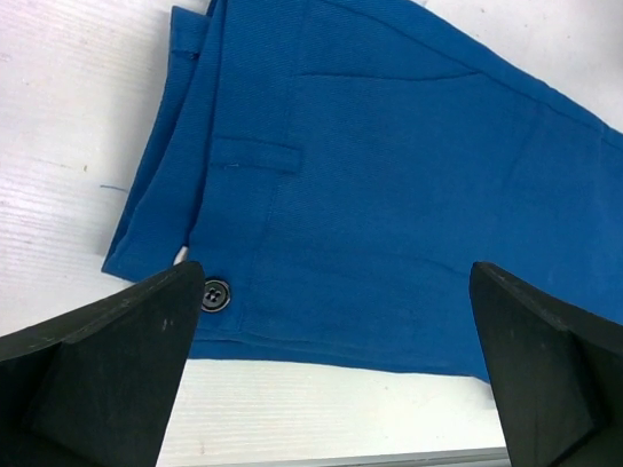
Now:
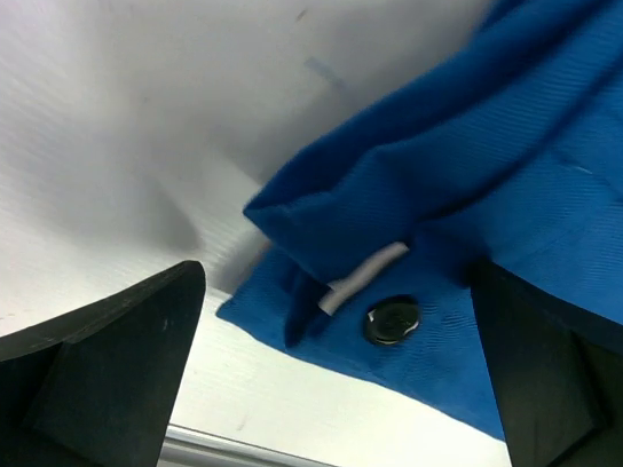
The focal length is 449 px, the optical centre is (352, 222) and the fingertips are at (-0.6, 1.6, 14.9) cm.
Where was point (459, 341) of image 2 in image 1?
[273, 294]
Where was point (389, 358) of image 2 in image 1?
[225, 317]
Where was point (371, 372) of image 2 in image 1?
[217, 329]
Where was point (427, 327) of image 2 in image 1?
[240, 291]
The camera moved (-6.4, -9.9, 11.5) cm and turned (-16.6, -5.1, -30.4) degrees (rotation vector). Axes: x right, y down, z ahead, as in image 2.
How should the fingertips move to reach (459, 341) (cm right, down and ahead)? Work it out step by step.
In image 1: (273, 294)
Lens distortion: small
Corrected for the turn = (273, 294) rotated by (16.6, 5.1, 30.4) degrees = (320, 129)
Shift in y = 129 − 341 = -212 px
Pixels from centre = 129 − 222 = -93 px
Depth = (focal length × move down − pixels from centre × move ahead) ÷ shift = (449 × (-9.9) − (-93) × 11.5) ÷ (-212) = (-4445.1 − (-1069.5)) ÷ (-212) = -3375.6 ÷ (-212) = 15.9 cm
Right of the camera = (x − centre x) × depth ÷ focal length = (459 − 352) × 15.9 ÷ 449 = 3.8 cm
Down from the camera = (y − centre y) × depth ÷ focal length = (341 − 222) × 15.9 ÷ 449 = 4.2 cm
From the fingertips = (right, down, depth) − fingertips = (3.8, 4.2, 15.9) − (-0.6, 1.6, 14.9) = (4.4, 2.6, 1.0) cm
Would closing now pinch that exact spot? no
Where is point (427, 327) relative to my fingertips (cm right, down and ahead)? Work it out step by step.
In image 1: (240, 291)
Lens distortion: small
Corrected for the turn = (240, 291) rotated by (16.6, 5.1, 30.4) degrees = (293, 110)
Shift in y = 110 − 327 = -217 px
Pixels from centre = 110 − 222 = -112 px
Depth = (focal length × move down − pixels from centre × move ahead) ÷ shift = (449 × (-9.9) − (-112) × 11.5) ÷ (-217) = (-4445.1 − (-1288)) ÷ (-217) = -3157.1 ÷ (-217) = 14.5 cm
Right of the camera = (x − centre x) × depth ÷ focal length = (427 − 352) × 14.5 ÷ 449 = 2.4 cm
Down from the camera = (y − centre y) × depth ÷ focal length = (327 − 222) × 14.5 ÷ 449 = 3.4 cm
From the fingertips = (right, down, depth) − fingertips = (2.4, 3.4, 14.5) − (-0.6, 1.6, 14.9) = (3.0, 1.8, -0.4) cm
Would closing now pinch that exact spot? maybe
